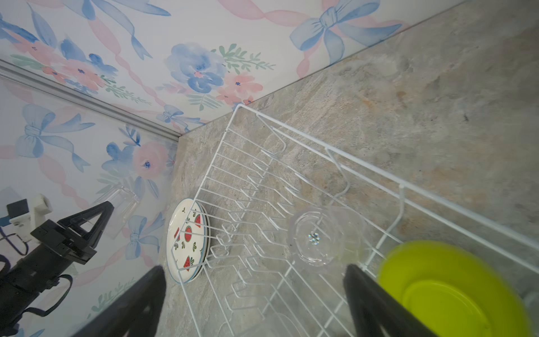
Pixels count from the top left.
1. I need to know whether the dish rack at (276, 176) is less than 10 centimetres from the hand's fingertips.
No.
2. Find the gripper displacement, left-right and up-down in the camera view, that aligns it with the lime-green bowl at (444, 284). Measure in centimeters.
15.9 centimetres right, 6.3 centimetres down.
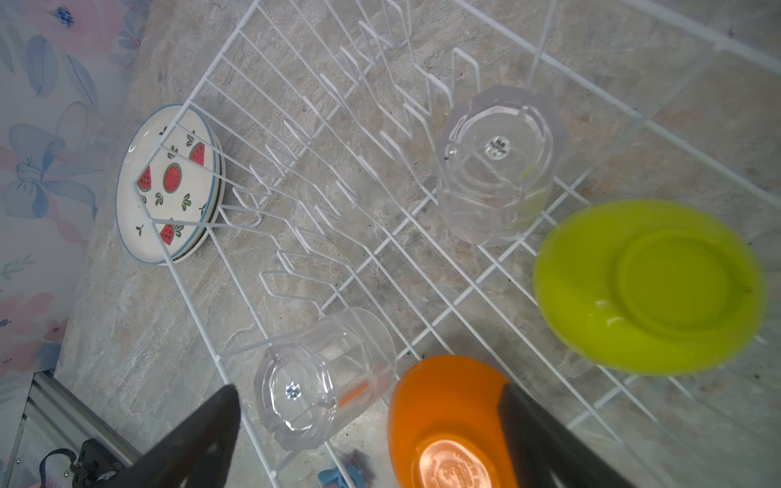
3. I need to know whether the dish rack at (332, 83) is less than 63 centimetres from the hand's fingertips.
Yes.
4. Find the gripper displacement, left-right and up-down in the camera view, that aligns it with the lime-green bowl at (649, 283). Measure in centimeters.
15.1 centimetres right, 0.5 centimetres up.
